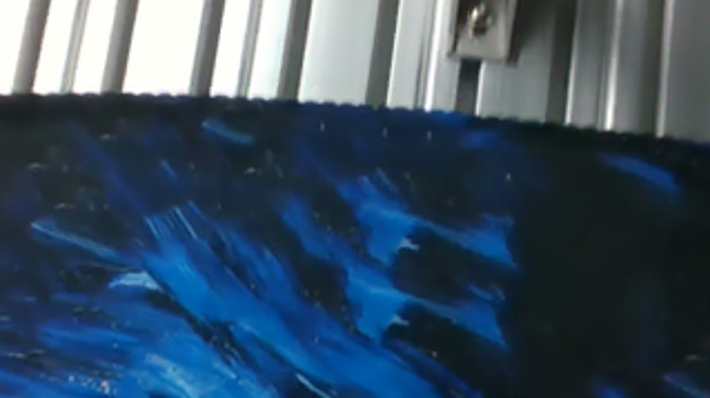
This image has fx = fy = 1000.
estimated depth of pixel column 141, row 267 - 0.418m.
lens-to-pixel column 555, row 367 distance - 0.405m.
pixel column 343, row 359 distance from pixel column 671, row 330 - 0.132m.
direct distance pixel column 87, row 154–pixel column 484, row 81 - 0.174m.
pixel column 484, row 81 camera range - 0.438m.
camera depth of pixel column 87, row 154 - 0.429m.
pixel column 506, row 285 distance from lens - 0.413m.
